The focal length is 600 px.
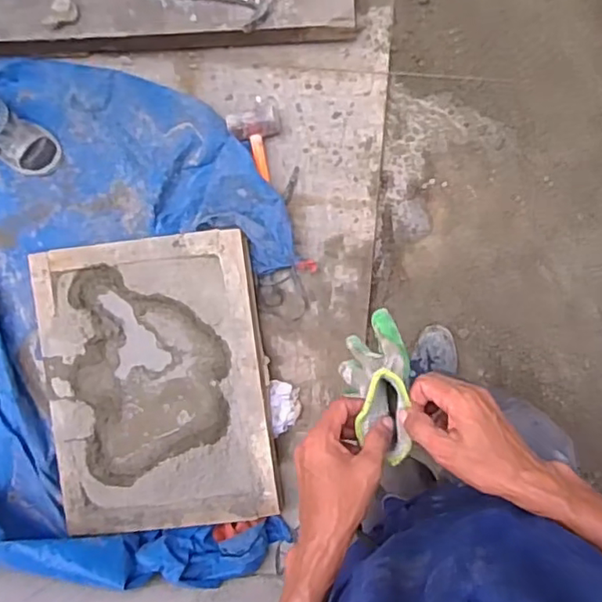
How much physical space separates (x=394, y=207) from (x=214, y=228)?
1.343 feet

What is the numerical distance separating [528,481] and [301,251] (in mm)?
1019

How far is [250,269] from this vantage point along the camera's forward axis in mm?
1352

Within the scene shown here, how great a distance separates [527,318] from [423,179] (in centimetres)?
40.1

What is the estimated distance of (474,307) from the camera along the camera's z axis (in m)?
1.332

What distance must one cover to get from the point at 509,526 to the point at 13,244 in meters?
1.385

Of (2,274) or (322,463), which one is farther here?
(2,274)

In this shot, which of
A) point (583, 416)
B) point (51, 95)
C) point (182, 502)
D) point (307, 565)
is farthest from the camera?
point (51, 95)

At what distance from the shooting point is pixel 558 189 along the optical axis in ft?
4.349

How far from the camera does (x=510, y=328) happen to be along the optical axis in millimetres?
1288

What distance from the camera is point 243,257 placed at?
1349 mm

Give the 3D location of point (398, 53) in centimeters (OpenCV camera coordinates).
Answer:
(22.5, -55.2, 139.4)

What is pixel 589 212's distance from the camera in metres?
1.272

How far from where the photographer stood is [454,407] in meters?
0.460

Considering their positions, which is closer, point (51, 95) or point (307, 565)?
point (307, 565)

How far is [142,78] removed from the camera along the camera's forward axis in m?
1.476

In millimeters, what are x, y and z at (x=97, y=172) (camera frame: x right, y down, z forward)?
(-458, -287, 1481)

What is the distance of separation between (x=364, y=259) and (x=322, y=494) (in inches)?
37.89

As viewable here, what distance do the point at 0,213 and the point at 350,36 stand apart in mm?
895

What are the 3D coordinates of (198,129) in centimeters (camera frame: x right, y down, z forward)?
(-21.8, -37.3, 141.0)

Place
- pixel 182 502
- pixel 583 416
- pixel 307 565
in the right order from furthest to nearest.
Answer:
pixel 182 502 > pixel 583 416 > pixel 307 565

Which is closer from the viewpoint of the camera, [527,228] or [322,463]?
[322,463]

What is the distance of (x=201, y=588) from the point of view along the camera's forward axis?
1.289 metres
